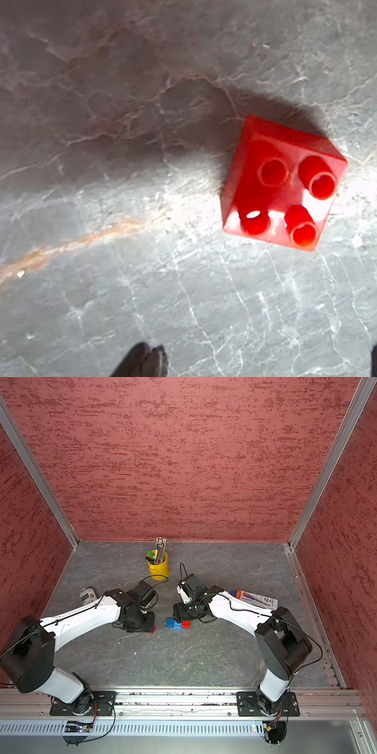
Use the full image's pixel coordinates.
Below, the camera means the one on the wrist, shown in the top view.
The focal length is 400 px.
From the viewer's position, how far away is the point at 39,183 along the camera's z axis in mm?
142

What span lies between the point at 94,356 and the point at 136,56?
109 mm

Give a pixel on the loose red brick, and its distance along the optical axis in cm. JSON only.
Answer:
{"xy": [280, 185], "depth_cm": 11.8}

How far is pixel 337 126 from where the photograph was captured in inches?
5.17

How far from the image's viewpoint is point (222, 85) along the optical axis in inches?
5.00

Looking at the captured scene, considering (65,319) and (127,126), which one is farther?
(65,319)

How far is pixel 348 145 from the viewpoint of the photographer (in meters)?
0.134

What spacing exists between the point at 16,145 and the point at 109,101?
3.2cm

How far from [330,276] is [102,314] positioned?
87 millimetres

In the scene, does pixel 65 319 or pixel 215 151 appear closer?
pixel 215 151

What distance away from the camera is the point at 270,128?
12.2 centimetres

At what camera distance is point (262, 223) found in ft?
0.396

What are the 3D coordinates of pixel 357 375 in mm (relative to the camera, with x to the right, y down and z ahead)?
(76, 77, 176)

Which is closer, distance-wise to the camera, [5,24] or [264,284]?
[5,24]

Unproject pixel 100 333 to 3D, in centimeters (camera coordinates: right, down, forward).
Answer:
(-3.0, 4.9, 16.6)

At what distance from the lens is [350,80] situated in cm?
12.5

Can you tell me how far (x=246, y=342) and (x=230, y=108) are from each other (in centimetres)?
9.1

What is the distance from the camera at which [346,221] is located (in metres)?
0.146
